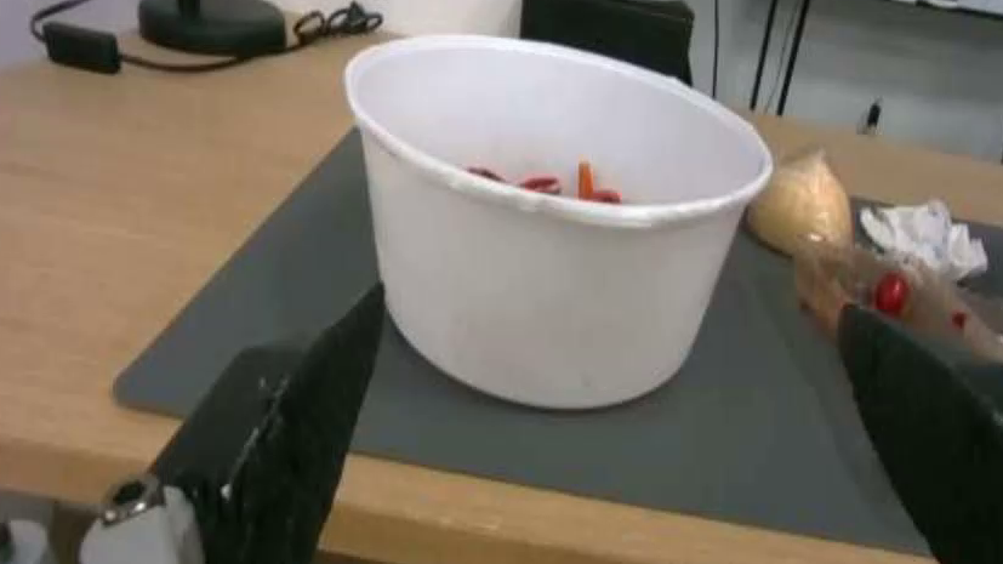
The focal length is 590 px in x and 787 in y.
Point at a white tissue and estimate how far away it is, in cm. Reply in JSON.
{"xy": [922, 232], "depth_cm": 51.1}
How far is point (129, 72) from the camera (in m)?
0.53
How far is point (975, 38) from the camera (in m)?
2.83
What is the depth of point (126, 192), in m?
0.38
